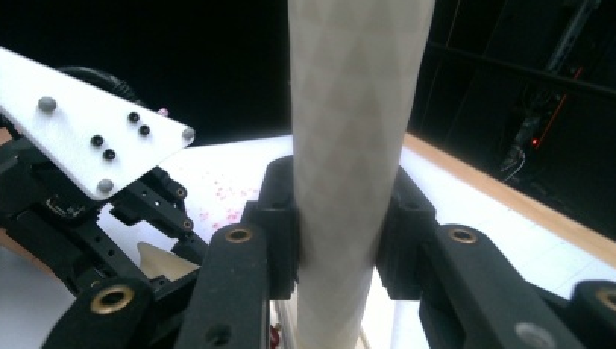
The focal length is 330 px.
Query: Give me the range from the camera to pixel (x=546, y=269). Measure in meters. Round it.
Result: Close to 0.32 m.
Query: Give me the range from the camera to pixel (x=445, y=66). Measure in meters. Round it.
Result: Close to 1.32 m.
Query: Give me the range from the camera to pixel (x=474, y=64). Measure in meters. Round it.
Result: Close to 1.24 m.
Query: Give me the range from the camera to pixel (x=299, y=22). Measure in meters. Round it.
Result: Close to 0.06 m.
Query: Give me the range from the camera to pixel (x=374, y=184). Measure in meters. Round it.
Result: Close to 0.07 m.
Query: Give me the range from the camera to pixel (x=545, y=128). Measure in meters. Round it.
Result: Close to 1.68 m.
